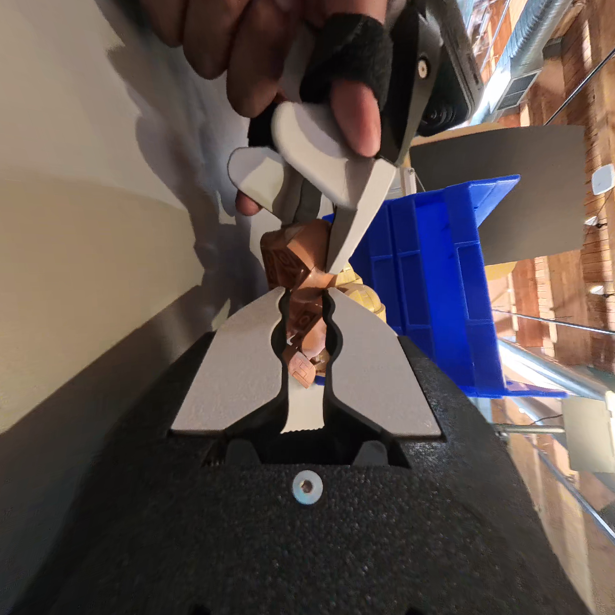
Estimate depth: the point at (x=485, y=363). Answer: 9.0in
how far the point at (x=77, y=233) from the point at (x=36, y=151) Answer: 0.9in
Hey, which is nearer the camera, the point at (x=570, y=526) or the point at (x=266, y=215)? Answer: The point at (x=266, y=215)
How far into the scene is the point at (x=36, y=151), counting from the camera? Answer: 3.0in
